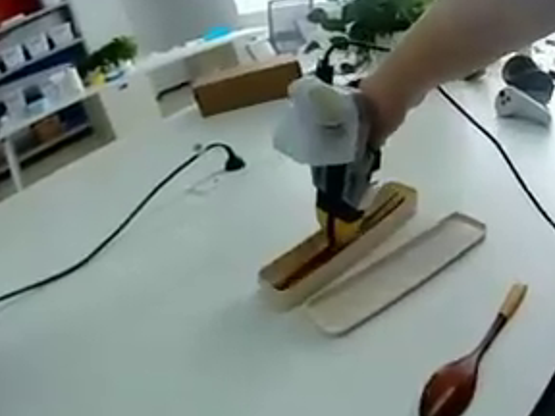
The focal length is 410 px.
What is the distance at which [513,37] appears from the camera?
0.28 m

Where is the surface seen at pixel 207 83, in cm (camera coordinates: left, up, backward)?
(18.2, 34.4, -107.4)

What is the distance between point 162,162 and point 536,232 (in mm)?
735

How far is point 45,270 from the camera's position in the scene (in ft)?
1.90

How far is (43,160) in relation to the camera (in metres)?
3.90

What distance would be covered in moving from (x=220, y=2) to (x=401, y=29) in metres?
3.69

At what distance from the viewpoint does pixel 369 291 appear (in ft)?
1.31

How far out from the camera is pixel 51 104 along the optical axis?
9.341 feet

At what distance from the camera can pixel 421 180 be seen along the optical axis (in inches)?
22.66

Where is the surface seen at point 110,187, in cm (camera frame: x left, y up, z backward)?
(35.3, 4.9, -82.0)

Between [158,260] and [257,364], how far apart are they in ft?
0.80

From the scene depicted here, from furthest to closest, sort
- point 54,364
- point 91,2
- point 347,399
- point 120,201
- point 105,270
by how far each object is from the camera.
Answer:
point 91,2, point 120,201, point 105,270, point 54,364, point 347,399

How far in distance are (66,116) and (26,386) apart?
4.55 meters

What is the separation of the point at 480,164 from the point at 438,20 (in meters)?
0.33

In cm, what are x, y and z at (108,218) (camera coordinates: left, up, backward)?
(30.1, -1.5, -68.7)

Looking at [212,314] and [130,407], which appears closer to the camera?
[130,407]

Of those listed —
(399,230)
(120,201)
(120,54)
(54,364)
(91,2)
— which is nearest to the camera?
(54,364)

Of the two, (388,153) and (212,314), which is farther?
(388,153)

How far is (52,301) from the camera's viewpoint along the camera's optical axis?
497 millimetres

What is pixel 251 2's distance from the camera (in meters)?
3.91

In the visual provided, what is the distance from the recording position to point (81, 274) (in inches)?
21.44

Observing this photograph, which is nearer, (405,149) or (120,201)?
(405,149)

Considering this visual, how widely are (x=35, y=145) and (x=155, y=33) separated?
212.4 cm
